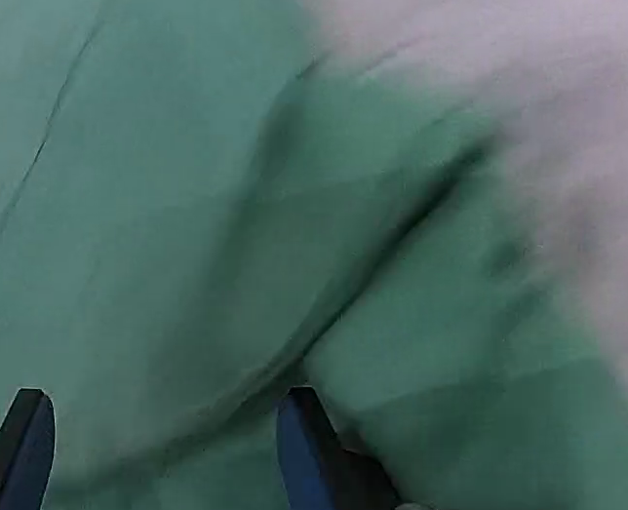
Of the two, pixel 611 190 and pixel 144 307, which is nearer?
pixel 611 190

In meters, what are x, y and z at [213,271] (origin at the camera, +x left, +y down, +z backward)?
(0.023, 0.004, -0.133)

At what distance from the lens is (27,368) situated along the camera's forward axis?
6.38 inches

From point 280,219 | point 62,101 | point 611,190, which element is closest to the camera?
point 611,190

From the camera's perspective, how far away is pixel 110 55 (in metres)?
0.150

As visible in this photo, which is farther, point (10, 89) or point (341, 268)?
point (10, 89)

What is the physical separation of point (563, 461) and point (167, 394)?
0.091 m

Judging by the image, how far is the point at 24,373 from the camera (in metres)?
0.162

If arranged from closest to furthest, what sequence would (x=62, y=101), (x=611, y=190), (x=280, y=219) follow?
(x=611, y=190), (x=280, y=219), (x=62, y=101)

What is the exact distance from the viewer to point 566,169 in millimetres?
102

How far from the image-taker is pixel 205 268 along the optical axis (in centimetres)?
13.5

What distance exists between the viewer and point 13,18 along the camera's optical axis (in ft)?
0.566

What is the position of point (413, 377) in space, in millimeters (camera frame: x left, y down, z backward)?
(-20, 23, -114)

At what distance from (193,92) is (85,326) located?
68mm

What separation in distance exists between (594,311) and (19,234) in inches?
6.16

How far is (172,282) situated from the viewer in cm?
13.9

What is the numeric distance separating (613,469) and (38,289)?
154 mm

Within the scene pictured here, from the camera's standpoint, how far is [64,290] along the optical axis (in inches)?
6.12

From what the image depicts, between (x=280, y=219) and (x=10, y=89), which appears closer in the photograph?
(x=280, y=219)

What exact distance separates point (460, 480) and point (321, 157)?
69 millimetres

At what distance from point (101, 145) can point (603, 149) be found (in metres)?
0.122

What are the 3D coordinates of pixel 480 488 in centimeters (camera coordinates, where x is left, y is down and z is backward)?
(-3.4, 4.3, -10.5)

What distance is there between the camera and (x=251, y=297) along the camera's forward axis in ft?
0.423
